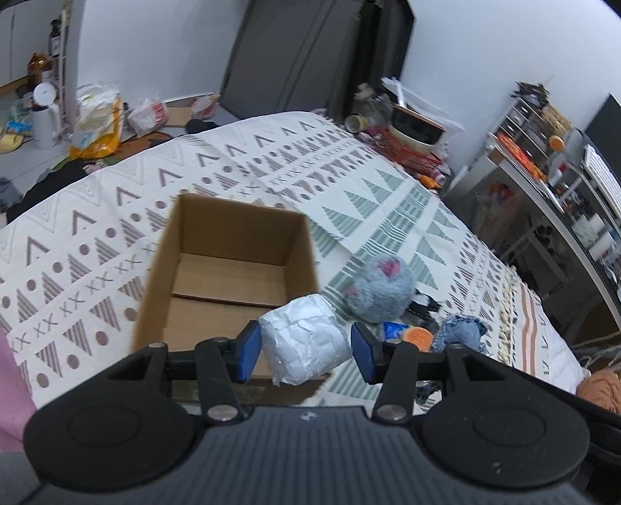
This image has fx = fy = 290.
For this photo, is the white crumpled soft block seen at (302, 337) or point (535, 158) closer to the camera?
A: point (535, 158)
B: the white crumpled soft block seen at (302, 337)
B
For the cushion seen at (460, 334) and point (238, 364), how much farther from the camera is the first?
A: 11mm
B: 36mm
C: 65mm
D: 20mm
C
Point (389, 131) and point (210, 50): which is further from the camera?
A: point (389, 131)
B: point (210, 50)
B
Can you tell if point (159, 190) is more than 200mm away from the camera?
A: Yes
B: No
A
